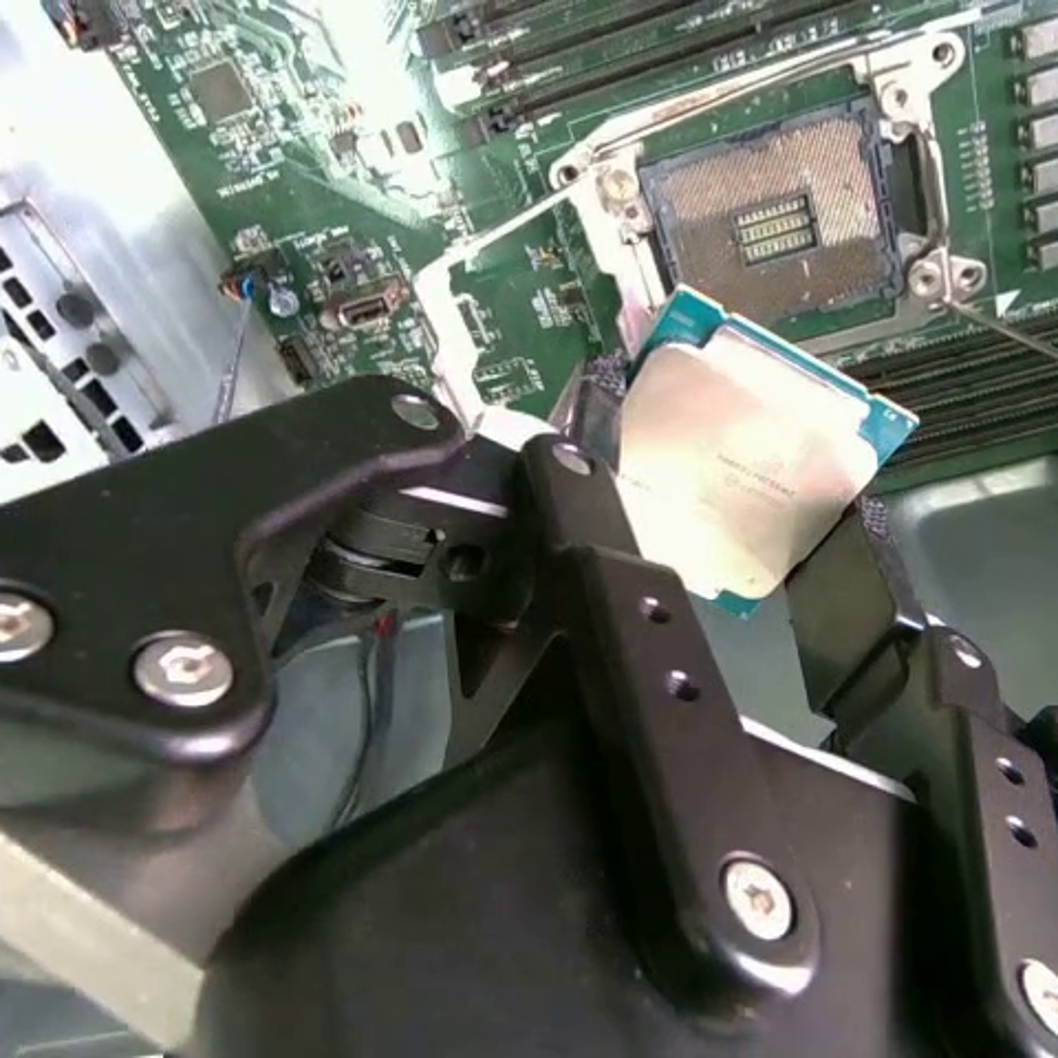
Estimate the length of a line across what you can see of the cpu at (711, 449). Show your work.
Actual size ≈ 4.4 cm
Opposite edges: (623, 399), (835, 521)
Apparent size = √((835 - 623)² + (521 - 399)²) = 245 px
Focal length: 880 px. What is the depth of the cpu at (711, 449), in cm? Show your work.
Depth = focal length · actual size / apparent size = 880 · 4.4 / 245 = 15.8 cm
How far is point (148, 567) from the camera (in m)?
0.069
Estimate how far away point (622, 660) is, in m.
0.080
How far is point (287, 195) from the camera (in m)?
0.225
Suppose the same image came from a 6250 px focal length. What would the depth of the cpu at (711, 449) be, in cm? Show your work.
Depth = focal length · actual size / apparent size = 6250 · 4.4 / 245 = 112.2 cm
